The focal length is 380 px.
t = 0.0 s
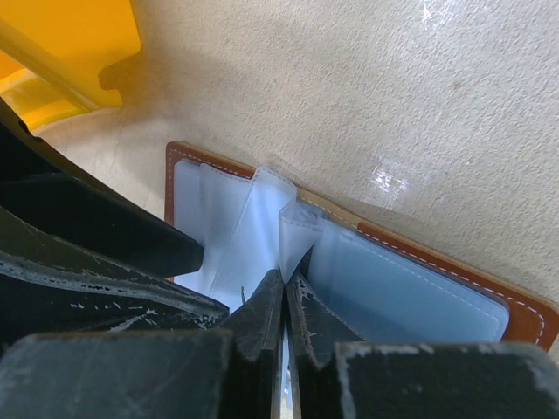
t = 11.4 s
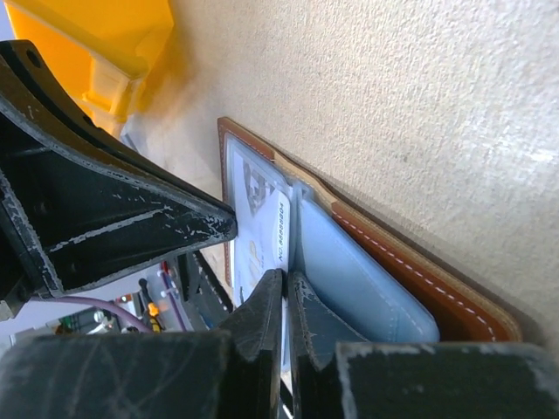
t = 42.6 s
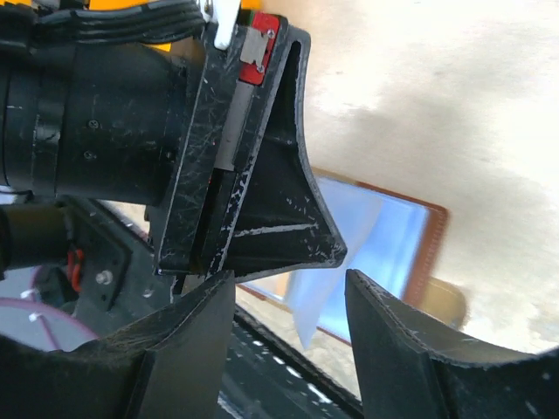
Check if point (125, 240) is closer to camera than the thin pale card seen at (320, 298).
No

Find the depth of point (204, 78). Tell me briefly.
Somewhere near 4.1 inches.

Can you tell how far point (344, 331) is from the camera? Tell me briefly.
Maybe 9.7 inches.

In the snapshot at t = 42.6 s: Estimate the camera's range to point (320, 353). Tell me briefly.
Around 10.3 inches.

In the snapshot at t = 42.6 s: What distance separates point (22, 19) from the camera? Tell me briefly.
Maybe 4.1 inches.

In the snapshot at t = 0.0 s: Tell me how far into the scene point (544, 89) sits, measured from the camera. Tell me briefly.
Looks like 3.4 inches.

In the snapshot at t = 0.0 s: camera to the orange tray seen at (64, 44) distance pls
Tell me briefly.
Around 5.5 inches.

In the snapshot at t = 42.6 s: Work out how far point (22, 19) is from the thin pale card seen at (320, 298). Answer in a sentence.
My estimate is 8.3 inches.

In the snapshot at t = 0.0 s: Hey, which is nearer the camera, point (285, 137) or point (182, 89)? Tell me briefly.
Closer: point (285, 137)

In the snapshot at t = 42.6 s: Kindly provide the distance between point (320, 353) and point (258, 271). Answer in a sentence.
It comes to 4.9 inches.

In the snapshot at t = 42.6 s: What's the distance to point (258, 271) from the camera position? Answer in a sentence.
The camera is 6.6 inches from point (258, 271).

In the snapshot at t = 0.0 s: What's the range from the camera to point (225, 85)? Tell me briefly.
Estimated at 5.8 inches.

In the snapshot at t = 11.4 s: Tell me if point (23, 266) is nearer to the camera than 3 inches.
No

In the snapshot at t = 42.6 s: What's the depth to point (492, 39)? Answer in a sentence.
That's 7.8 inches.

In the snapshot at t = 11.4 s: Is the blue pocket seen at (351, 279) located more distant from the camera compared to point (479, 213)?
Yes

